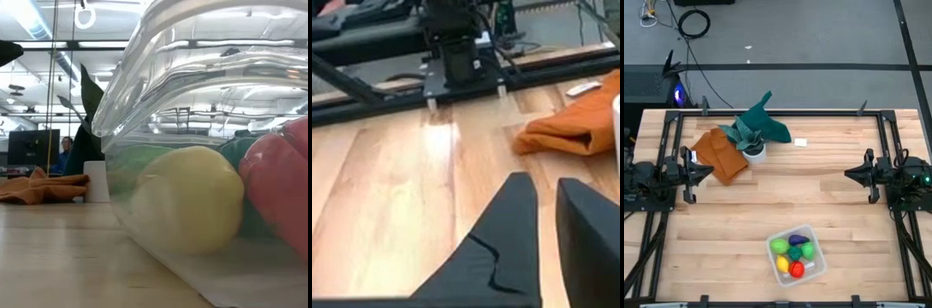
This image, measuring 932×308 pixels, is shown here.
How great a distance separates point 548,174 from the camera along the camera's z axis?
51.0 centimetres

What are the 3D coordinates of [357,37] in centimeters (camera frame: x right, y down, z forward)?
(-23.9, -25.9, 109.0)

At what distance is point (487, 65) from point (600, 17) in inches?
15.73

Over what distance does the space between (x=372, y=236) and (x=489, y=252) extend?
0.413 meters

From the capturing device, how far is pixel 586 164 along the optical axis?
51.0 cm

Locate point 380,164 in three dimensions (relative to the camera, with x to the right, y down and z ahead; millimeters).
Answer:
(-103, 12, 609)

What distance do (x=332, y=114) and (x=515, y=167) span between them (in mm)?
364

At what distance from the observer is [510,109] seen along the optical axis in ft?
2.306

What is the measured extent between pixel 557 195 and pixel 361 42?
3.426 ft

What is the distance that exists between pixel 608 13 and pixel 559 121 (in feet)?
0.553

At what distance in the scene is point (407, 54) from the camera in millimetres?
1098

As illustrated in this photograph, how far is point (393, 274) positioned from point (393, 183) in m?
0.163

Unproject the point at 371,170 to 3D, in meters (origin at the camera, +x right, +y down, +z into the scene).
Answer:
(-0.112, 0.019, 0.600)

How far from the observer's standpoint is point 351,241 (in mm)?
468

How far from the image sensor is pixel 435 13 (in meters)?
0.702

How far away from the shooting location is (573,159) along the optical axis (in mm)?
526

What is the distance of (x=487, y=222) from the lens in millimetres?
82

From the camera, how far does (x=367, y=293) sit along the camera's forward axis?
39.6cm
